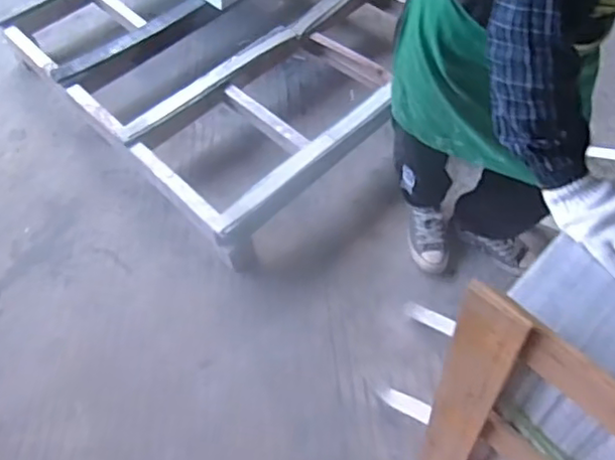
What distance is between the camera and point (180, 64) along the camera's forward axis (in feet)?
7.30

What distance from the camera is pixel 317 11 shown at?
2051mm

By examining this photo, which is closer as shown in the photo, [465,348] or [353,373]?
[465,348]

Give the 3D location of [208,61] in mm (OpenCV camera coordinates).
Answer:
(-369, -631, 2304)

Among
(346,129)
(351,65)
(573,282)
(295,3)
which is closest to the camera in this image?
(573,282)

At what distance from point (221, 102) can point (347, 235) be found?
0.59m

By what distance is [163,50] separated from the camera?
83.36 inches

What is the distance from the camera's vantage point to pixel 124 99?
2094 millimetres

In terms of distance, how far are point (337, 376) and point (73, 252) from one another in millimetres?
788

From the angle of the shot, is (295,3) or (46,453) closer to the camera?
(46,453)

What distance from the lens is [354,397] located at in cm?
155.4

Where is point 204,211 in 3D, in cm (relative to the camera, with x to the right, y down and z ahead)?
(-26.0, -5.6, 163.2)

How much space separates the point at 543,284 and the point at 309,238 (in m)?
0.96

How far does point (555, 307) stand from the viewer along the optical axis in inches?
32.92

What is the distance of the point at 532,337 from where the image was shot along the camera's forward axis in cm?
77.1

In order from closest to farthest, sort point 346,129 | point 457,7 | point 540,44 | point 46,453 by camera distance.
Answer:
point 540,44 → point 457,7 → point 46,453 → point 346,129

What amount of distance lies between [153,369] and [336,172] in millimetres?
704

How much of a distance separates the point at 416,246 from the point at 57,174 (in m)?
1.08

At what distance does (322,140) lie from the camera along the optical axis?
1.70 m

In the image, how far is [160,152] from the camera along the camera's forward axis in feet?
6.32

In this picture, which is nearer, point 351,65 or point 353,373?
point 353,373

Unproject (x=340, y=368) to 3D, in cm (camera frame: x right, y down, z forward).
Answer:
(7.5, 30.7, 158.3)

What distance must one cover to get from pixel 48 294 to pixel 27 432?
0.34 metres
